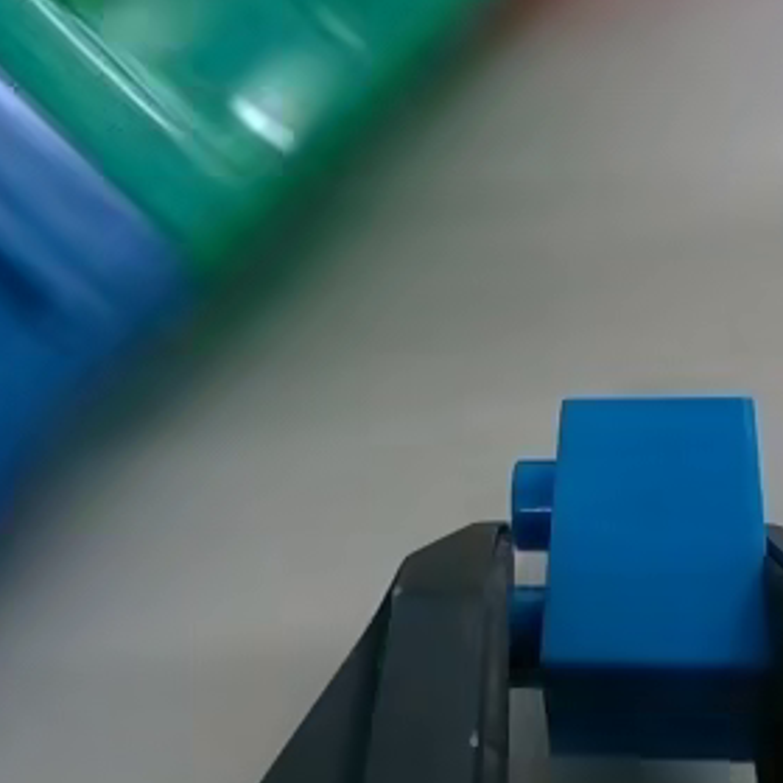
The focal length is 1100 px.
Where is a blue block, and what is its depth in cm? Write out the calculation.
Location: (647, 504)
Opposite edges: (637, 402), (645, 754)
Size in pixels = √((645 - 637)² + (754 - 402)²) = 352 px
Actual size ≈ 3.1 cm
Depth = focal length · actual size / size in pixels = 1100 · 3.1 / 352 = 9.7 cm
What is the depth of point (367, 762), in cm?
6.4
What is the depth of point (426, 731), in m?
0.07
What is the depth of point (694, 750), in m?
0.09
